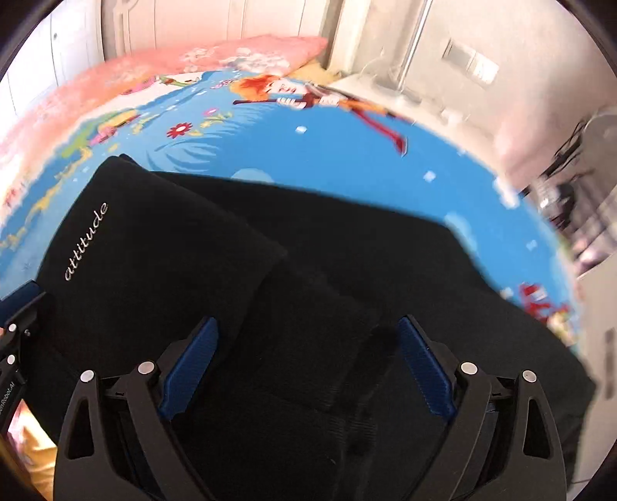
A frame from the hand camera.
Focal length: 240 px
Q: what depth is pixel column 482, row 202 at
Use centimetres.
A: 24.8 cm
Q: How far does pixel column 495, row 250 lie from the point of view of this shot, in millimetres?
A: 207 mm
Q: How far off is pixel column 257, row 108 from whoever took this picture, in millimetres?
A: 279 mm
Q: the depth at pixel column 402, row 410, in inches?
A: 4.1 in
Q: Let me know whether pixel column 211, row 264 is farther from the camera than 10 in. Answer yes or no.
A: no
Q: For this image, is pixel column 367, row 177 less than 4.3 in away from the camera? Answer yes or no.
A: no
